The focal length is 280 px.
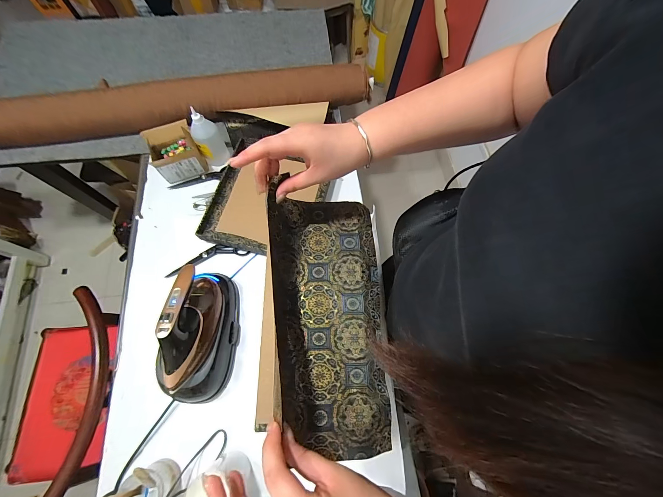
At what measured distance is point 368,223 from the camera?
1.513 feet

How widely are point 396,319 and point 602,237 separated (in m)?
0.285

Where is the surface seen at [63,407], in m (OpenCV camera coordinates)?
(-0.844, 0.502, 0.887)

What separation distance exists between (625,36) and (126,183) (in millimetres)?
1587

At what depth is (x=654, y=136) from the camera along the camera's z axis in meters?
0.147

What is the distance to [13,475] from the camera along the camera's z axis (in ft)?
2.699

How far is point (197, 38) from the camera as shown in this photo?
1098mm

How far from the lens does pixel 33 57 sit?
1062 mm

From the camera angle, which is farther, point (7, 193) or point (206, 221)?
point (7, 193)

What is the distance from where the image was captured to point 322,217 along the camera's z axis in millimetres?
454

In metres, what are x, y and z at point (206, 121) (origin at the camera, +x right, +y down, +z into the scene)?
(-0.355, -0.359, 0.800)

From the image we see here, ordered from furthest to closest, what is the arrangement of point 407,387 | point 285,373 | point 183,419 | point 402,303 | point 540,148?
1. point 183,419
2. point 402,303
3. point 285,373
4. point 407,387
5. point 540,148

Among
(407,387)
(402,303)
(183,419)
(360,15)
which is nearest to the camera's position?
(407,387)

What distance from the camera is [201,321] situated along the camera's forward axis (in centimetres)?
64.2

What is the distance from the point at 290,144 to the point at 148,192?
2.454ft

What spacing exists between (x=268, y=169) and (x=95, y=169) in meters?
1.298

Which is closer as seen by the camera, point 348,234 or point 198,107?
point 348,234

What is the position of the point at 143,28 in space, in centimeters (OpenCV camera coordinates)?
(-73.7, -86.4, 110.8)

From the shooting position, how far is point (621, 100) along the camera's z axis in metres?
0.161

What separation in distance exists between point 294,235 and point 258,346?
0.443 m

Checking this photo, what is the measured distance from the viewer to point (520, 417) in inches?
6.23

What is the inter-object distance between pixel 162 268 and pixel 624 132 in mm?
897

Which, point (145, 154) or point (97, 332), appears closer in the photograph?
point (97, 332)
